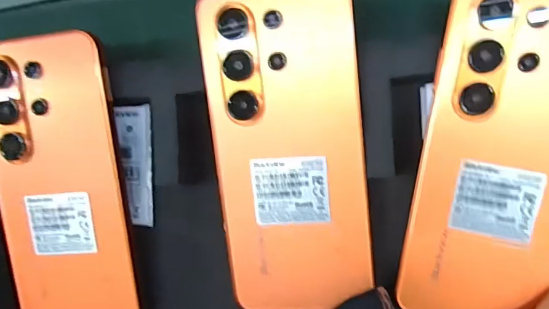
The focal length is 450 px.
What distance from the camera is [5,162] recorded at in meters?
0.27

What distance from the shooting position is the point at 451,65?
0.673 ft

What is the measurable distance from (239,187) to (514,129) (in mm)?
140

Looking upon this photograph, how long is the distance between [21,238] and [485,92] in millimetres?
270

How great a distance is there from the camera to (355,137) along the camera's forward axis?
0.727ft

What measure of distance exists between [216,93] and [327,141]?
0.203 feet

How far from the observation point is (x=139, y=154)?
0.28 metres

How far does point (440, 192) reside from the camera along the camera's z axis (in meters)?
0.21

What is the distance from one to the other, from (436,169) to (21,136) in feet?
0.74

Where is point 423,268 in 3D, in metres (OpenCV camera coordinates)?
(0.076, 0.058, 0.222)

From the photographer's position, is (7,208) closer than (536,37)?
No

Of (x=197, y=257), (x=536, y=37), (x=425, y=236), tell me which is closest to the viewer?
(x=536, y=37)

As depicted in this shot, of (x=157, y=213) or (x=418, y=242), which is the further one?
(x=157, y=213)

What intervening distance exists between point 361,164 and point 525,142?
7.8 cm

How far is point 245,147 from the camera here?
23.6 cm

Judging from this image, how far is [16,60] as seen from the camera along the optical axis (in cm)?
26.1

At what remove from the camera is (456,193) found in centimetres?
21.2

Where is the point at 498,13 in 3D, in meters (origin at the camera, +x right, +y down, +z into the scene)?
(0.101, -0.064, 0.195)

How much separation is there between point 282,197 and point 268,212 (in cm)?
1.2

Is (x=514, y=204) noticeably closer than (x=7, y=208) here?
Yes

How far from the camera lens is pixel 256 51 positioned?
227 millimetres

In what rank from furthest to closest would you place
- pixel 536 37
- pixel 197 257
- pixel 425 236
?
pixel 197 257, pixel 425 236, pixel 536 37

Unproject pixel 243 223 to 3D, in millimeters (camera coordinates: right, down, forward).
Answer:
(-16, 37, 244)
